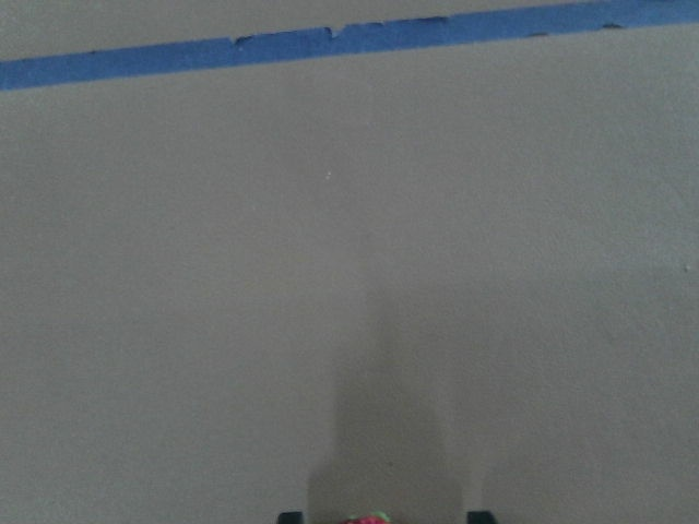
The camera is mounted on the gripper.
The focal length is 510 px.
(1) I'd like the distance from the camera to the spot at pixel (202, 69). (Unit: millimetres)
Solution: Around 163 mm.
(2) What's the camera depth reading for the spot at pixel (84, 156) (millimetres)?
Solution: Depth: 163 mm.
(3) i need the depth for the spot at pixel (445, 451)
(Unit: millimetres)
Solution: Its depth is about 158 mm.
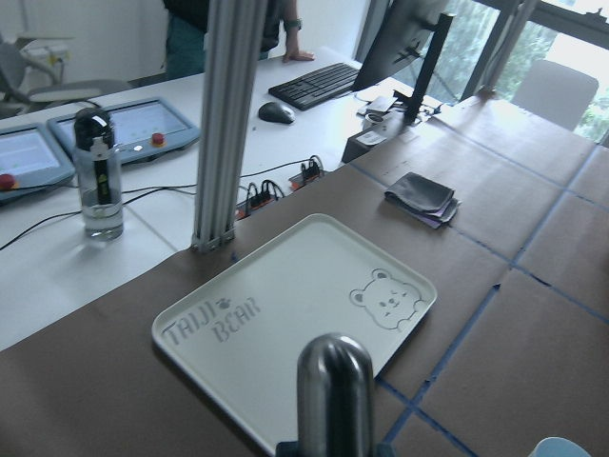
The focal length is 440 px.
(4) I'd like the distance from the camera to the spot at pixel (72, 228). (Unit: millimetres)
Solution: Around 829 mm.
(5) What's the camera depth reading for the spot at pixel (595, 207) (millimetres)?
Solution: Depth: 1059 mm.
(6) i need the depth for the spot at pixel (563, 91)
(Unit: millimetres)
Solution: Its depth is about 2206 mm.
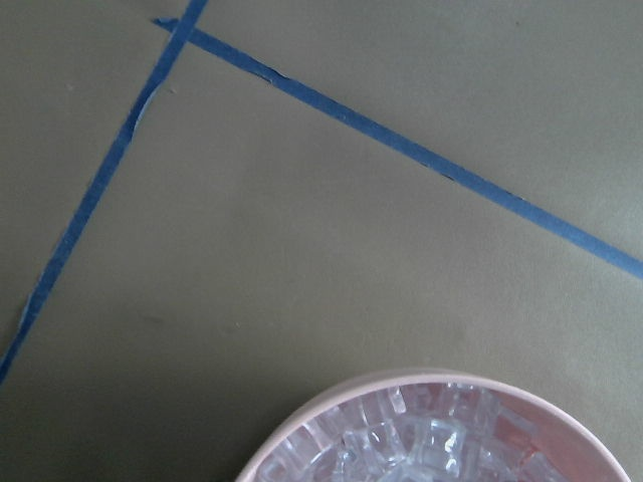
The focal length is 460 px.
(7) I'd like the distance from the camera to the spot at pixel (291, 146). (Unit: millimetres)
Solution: Around 295 mm.
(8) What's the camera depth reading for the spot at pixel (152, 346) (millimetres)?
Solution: Depth: 295 mm.
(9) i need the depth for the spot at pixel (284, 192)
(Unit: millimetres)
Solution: Its depth is about 295 mm.
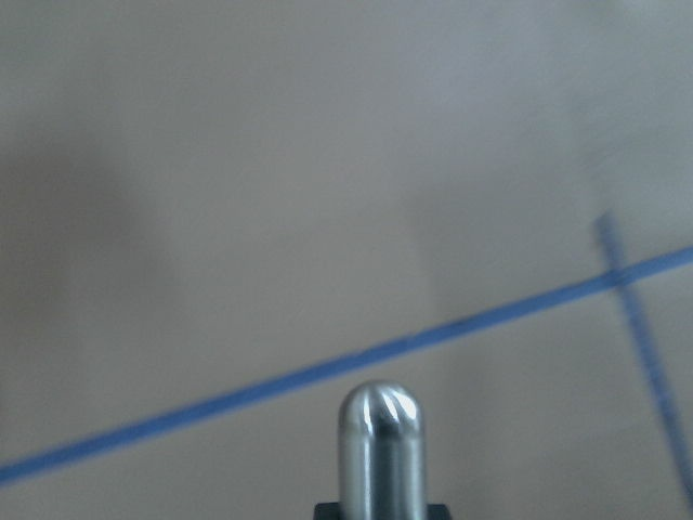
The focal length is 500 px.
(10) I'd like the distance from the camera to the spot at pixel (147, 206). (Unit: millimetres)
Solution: Around 247 mm.
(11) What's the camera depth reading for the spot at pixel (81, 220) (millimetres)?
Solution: Depth: 244 mm.
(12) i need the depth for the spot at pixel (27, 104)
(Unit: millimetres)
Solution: Its depth is about 248 mm.
